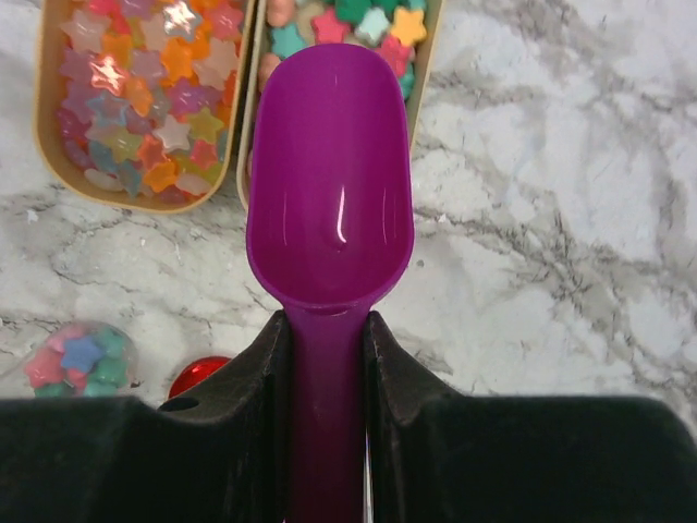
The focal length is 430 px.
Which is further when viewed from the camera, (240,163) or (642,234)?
(642,234)

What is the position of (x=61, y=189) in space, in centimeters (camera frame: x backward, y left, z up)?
(-27.2, 18.7, 4.9)

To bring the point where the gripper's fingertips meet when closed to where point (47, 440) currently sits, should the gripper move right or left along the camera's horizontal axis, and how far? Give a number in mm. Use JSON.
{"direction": "left", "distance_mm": 17}

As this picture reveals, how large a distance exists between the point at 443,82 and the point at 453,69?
1.1 cm

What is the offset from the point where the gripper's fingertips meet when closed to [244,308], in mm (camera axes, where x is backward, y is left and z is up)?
(-164, 73, -13)

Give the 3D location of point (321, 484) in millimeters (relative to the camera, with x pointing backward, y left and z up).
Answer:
(-116, 8, -60)

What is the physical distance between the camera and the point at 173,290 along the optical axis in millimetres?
301

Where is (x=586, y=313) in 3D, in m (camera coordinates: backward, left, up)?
(-0.366, -0.202, -0.042)

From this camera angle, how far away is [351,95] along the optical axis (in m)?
0.18

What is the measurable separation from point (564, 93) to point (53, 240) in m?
0.37

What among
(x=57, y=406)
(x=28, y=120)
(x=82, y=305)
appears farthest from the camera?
(x=82, y=305)

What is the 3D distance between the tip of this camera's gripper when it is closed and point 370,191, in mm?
51

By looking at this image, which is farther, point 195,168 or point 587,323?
point 587,323

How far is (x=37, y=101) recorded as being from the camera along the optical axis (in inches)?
8.70

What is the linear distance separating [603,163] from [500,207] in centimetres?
9.2

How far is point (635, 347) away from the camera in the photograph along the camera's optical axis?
1.261 feet

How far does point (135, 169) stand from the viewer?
25.6 centimetres

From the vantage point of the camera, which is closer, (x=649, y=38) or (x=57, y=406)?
(x=57, y=406)

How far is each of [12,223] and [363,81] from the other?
0.25 m

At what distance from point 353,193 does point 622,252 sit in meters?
0.30

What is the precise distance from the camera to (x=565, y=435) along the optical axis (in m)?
0.03

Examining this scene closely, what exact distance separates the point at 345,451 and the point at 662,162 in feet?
1.19

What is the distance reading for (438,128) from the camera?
0.30m

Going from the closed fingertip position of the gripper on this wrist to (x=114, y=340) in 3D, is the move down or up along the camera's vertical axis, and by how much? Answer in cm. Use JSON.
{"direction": "down", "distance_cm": 3.3}

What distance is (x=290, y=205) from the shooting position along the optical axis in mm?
161

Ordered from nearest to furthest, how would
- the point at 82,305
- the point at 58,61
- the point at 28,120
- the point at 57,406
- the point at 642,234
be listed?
the point at 57,406, the point at 58,61, the point at 28,120, the point at 82,305, the point at 642,234

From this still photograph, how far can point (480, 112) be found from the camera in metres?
0.31
